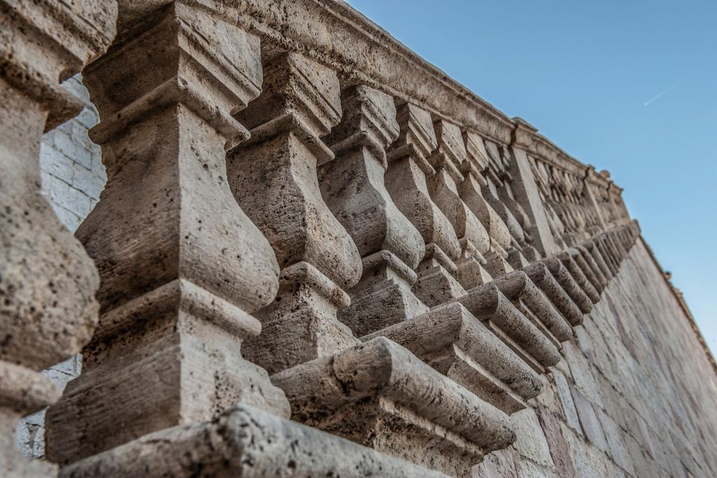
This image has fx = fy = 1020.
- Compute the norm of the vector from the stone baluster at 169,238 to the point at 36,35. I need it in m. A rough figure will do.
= 0.4
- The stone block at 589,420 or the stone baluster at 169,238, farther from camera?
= stone block
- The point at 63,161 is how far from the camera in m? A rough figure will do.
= 4.4
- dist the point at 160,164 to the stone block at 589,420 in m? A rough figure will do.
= 2.1
